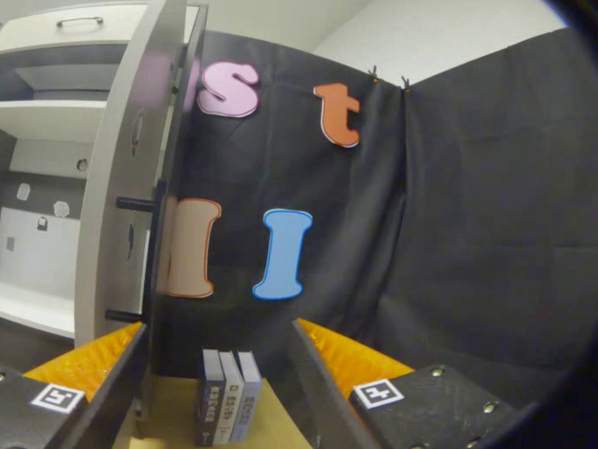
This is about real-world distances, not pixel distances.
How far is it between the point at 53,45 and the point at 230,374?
0.859 metres

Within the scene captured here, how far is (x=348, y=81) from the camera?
3.158 ft

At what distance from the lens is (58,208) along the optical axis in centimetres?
52.0

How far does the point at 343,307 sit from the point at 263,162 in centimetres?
58.7

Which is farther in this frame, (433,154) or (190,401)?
(433,154)

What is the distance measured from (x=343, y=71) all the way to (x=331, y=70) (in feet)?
0.198

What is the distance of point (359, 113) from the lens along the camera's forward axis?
3.171 ft

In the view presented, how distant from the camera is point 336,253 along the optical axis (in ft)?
2.956

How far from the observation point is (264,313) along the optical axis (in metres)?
0.829

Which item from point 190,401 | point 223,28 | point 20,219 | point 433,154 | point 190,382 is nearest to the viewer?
point 20,219

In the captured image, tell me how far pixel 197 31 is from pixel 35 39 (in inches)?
14.71

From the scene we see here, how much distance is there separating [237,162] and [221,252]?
296 millimetres

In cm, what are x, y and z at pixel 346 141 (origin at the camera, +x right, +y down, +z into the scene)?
(17.5, -31.2, 92.2)

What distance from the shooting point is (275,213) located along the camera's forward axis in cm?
82.0

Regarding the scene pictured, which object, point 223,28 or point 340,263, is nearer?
point 340,263

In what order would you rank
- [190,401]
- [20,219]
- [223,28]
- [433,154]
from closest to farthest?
[20,219]
[190,401]
[433,154]
[223,28]

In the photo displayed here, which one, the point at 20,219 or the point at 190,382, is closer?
the point at 20,219

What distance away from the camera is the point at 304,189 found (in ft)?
2.826

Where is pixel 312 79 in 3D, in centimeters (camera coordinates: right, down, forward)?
(8.2, -57.8, 89.1)

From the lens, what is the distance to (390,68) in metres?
1.122

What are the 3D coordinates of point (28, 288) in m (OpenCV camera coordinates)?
(-0.640, 0.202, 0.429)

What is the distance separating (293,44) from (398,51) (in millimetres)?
925

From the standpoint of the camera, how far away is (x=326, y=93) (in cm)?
89.9
